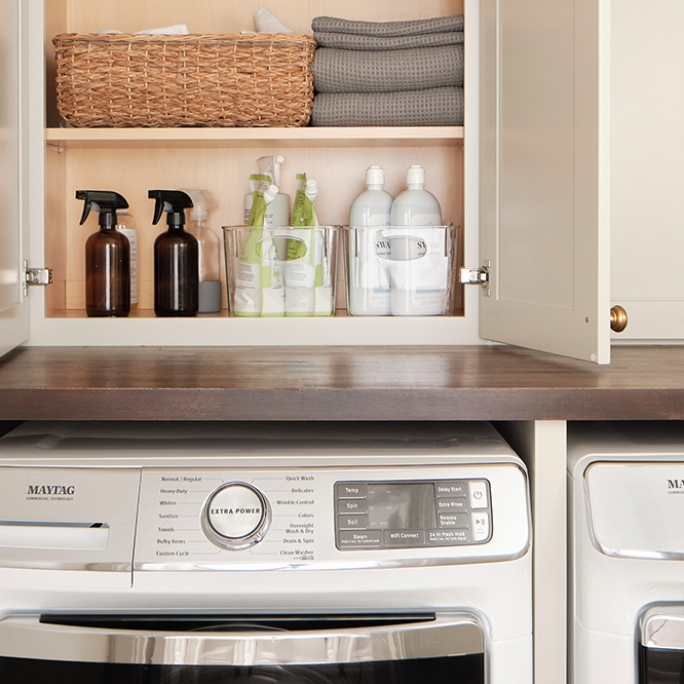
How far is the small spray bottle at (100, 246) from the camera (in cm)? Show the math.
Opposite edges: (101, 190), (108, 316)
True size ≈ 21.5 cm
Size in the image = √((108 - 101)² + (316 - 190)²) = 126 px
Focal length ≈ 1170 px
Depth = focal length × true size / size in the image = 1170 × 21.5 / 126 = 199.6 cm
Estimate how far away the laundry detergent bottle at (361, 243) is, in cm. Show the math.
Opposite edges: (371, 165), (368, 315)
True size ≈ 25.8 cm
Size in the image = √((371 - 368)² + (315 - 165)²) = 150 px
Depth = focal length × true size / size in the image = 1170 × 25.8 / 150 = 201.2 cm
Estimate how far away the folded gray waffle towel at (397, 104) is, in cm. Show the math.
Opposite edges: (311, 110), (463, 106)
True size ≈ 25.7 cm
Size in the image = √((463 - 311)² + (110 - 106)²) = 152 px
Depth = focal length × true size / size in the image = 1170 × 25.7 / 152 = 197.8 cm
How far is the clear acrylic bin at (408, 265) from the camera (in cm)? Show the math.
Opposite edges: (345, 270), (455, 270)
True size ≈ 18.8 cm
Size in the image = 455 - 345 = 110 px
Depth = focal length × true size / size in the image = 1170 × 18.8 / 110 = 200.0 cm
